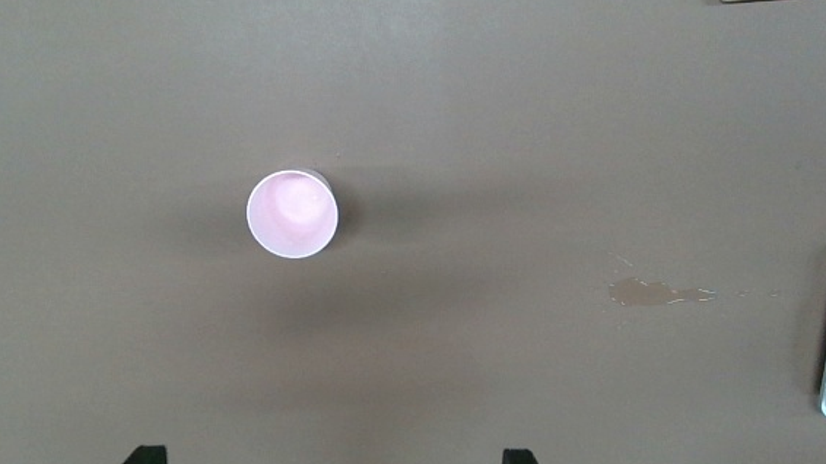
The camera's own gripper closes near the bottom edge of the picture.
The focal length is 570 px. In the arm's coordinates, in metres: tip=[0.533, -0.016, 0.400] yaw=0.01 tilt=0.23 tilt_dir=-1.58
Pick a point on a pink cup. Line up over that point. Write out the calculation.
Pink cup: at (292, 212)
Going straight down, the gripper lands at: (363, 181)
Offset right in the picture ≈ -0.068 m
Offset up in the picture ≈ -0.027 m
Picture right, in the arm's axes = (cos(yaw), sin(yaw)) = (cos(0.01), sin(0.01)) = (1.000, 0.010)
Picture up, in the arm's axes = (-sin(yaw), cos(yaw)) = (-0.010, 1.000)
Move = offset right · picture right + offset up · picture up = -0.068 · (1.000, 0.010) + (-0.027) · (-0.010, 1.000) = (-0.068, -0.028) m
Goal = tip + move = (0.533, -0.016) + (-0.068, -0.028) = (0.465, -0.044) m
Distance to move = √((-0.068)² + (-0.028)²) = 0.074 m
Lined up already (within 0.02 m)? 0.074 ≥ 0.02, so no
